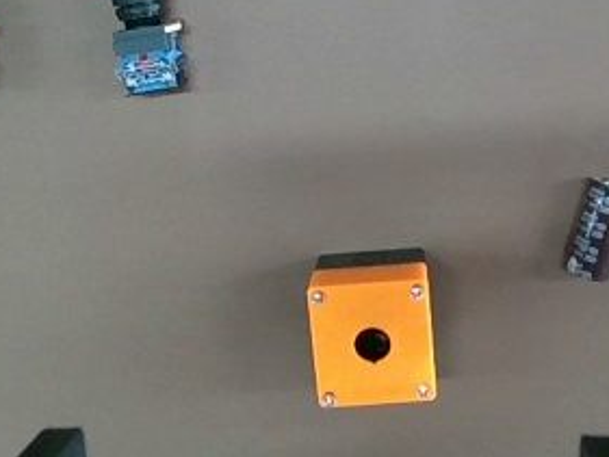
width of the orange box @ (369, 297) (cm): 7.1
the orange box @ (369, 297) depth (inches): 19.6
